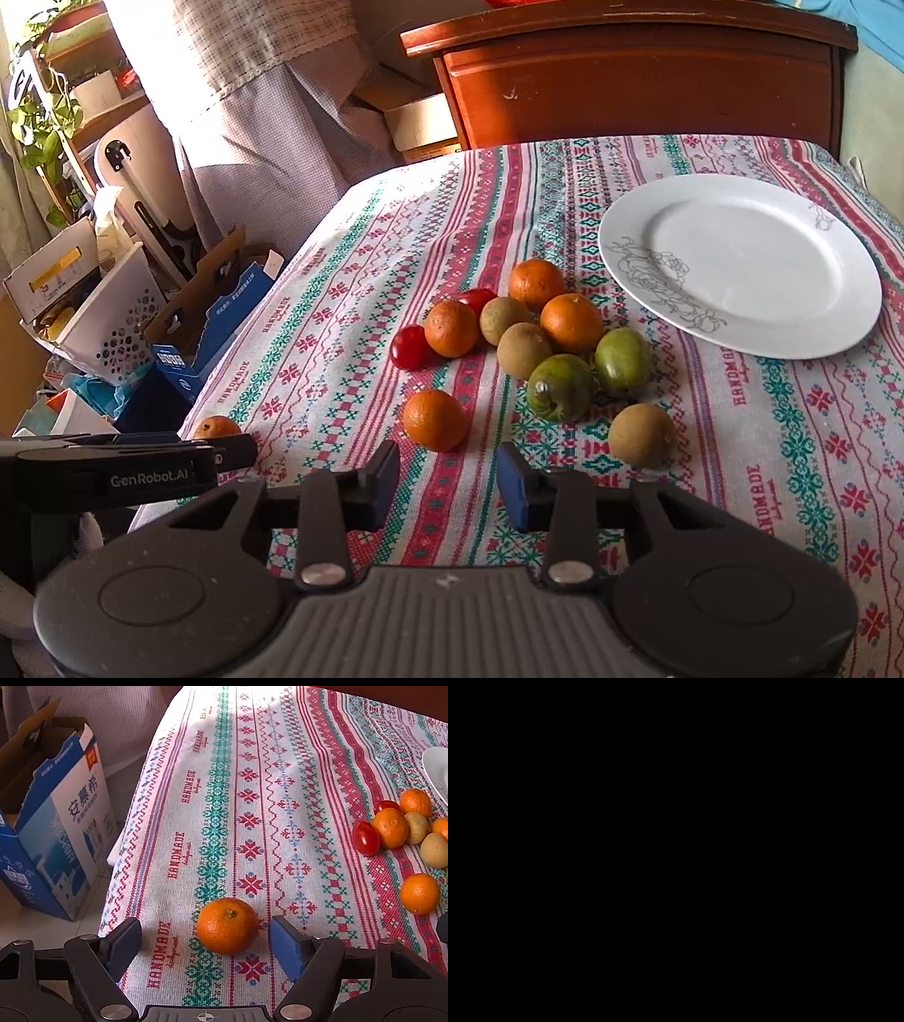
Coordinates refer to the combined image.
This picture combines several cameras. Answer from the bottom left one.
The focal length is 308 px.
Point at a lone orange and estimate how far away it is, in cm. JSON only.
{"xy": [228, 925], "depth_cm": 14.2}
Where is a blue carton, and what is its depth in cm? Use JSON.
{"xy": [42, 828], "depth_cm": 38.2}
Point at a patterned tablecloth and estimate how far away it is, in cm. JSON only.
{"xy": [248, 779], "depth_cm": 25.7}
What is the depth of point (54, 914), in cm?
49.7
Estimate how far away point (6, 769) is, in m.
0.38
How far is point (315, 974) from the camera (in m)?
0.08
